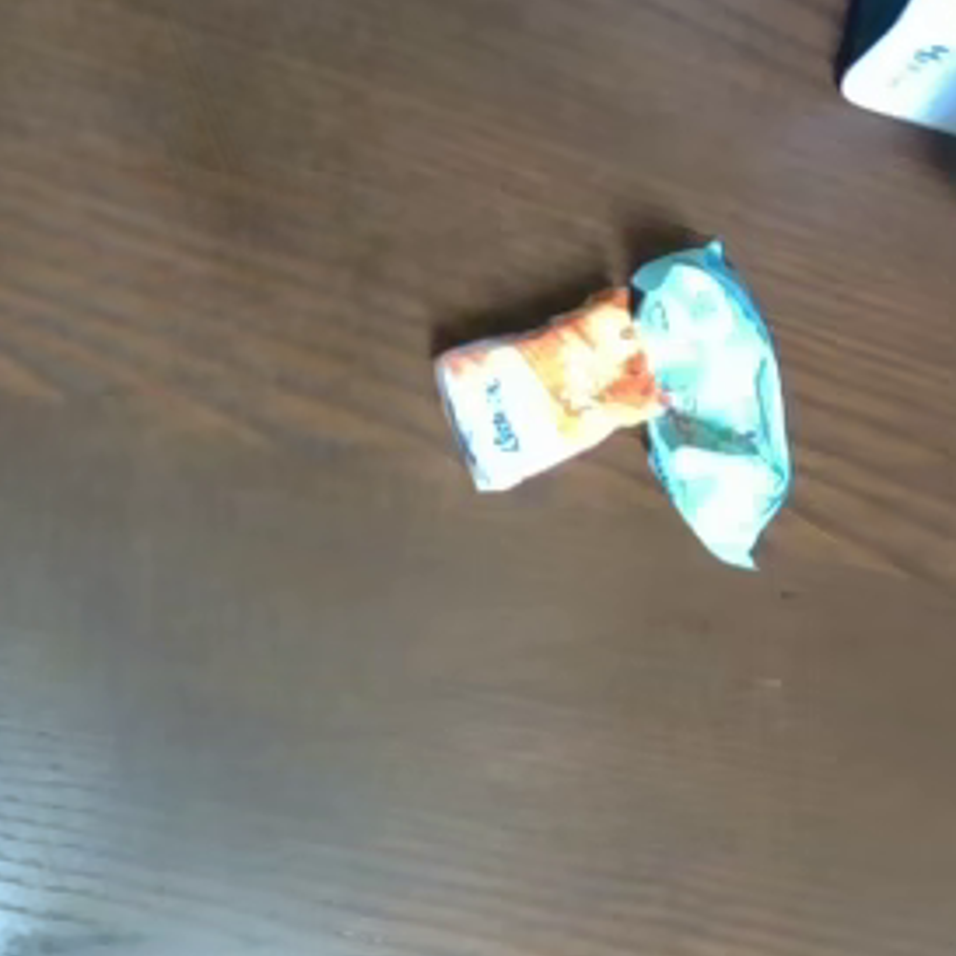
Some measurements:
(1) The teal packet: how long?
Solution: 0.118 m.
(2) The teal packet — depth?
Solution: 0.414 m.
(3) open gripper how much for the teal packet?
Solution: 0.042 m.
